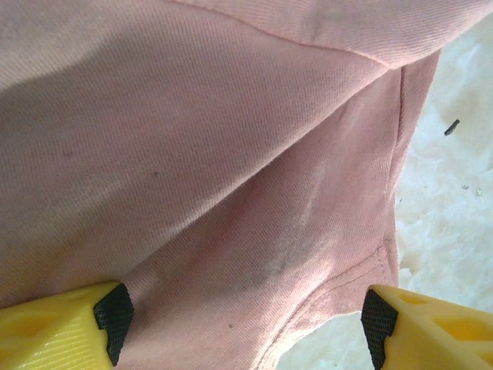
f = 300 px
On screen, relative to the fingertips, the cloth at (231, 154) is higher.
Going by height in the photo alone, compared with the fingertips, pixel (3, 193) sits higher.
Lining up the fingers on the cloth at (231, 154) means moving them 0.004 m to the left and 0.041 m up.
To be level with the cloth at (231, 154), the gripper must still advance 0.015 m.
